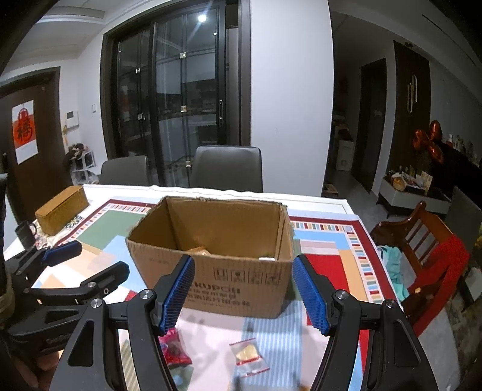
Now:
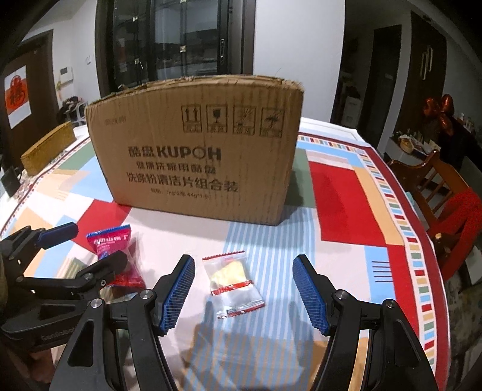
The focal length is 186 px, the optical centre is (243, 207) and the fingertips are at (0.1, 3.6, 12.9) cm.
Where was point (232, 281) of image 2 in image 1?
[249, 357]
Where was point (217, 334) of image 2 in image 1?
[242, 385]
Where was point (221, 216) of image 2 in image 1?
[238, 314]
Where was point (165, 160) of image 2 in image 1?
[200, 289]
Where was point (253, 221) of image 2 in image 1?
[260, 316]
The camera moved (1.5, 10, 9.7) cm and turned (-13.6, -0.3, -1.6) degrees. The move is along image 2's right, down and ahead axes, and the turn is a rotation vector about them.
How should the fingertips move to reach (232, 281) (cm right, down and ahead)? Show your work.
Same point in image 1: (249, 357)
Lens distortion: too large to triangulate
Estimated depth: about 15.8 cm
Right of the camera: about -1.0 cm
Down from the camera: about 6.7 cm
Offset = (right, down, depth) - fingertips = (-1.0, 6.7, 15.8) - (0.1, 3.6, 12.9) = (-1.1, 3.1, 2.9) cm
Between the fingers? no
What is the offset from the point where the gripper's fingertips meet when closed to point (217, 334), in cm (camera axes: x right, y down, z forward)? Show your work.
Same point in image 1: (242, 385)
Lens distortion: too large to triangulate
Estimated depth: about 13.1 cm
Right of the camera: about -2.3 cm
Down from the camera: about 10.8 cm
Offset = (right, down, depth) - fingertips = (-2.3, 10.8, 13.1) - (0.1, 3.6, 12.9) = (-2.4, 7.2, 0.2) cm
Between the fingers? no
